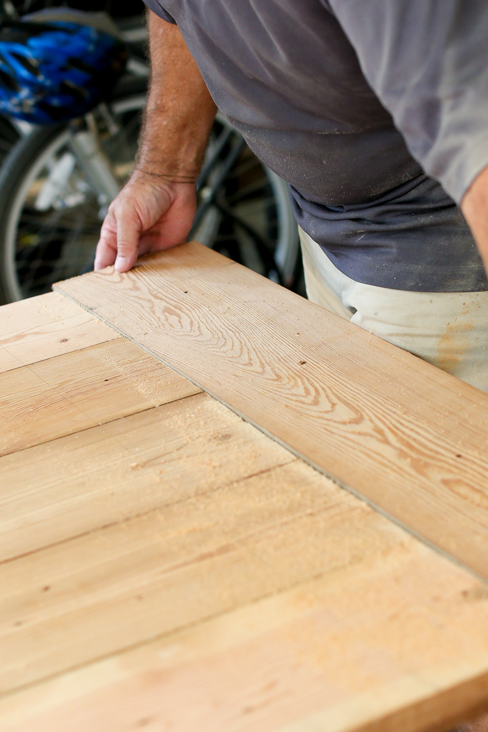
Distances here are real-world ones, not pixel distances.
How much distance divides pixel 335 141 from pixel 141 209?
0.40 metres

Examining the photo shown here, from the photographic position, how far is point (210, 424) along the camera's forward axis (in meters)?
1.03

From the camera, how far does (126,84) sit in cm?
277

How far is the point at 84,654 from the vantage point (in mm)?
751

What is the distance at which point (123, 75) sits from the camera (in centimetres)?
265

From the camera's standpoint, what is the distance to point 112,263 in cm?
150

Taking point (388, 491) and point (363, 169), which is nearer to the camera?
point (388, 491)

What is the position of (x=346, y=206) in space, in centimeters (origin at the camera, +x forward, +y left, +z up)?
(129, -13, 20)

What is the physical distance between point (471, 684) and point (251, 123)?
0.74 metres

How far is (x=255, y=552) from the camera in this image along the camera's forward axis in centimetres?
83

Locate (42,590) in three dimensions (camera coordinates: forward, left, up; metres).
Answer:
(0.83, 0.16, -0.18)

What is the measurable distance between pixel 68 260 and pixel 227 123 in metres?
0.63

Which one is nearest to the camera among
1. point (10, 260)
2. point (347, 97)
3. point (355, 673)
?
point (355, 673)

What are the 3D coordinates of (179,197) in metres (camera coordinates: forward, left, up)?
(1.50, 0.09, 0.25)

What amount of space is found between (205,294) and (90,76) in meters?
1.34

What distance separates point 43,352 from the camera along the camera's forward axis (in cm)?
125

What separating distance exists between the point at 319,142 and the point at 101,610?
0.60 m

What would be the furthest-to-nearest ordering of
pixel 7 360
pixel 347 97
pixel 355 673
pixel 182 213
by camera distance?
1. pixel 182 213
2. pixel 7 360
3. pixel 347 97
4. pixel 355 673

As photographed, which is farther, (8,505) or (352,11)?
(8,505)

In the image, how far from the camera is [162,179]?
1494mm

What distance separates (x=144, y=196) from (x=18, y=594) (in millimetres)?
764

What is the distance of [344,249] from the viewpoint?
1331 millimetres

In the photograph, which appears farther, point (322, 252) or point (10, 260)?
point (10, 260)
